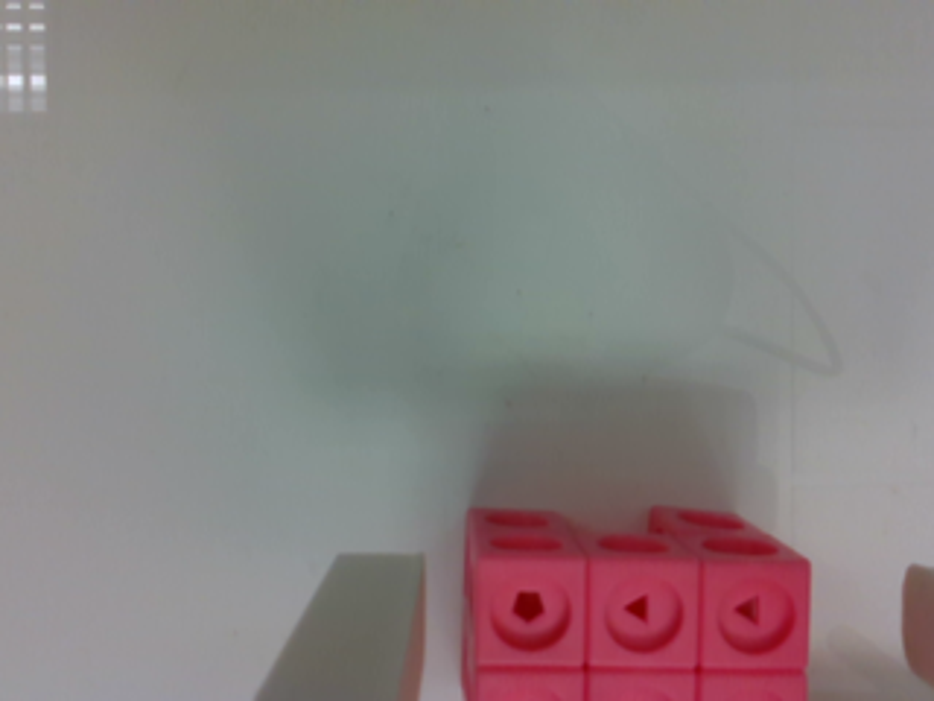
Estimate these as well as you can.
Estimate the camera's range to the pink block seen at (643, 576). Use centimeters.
15.7 cm.
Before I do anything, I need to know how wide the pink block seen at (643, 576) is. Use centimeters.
The pink block seen at (643, 576): about 1.9 cm.
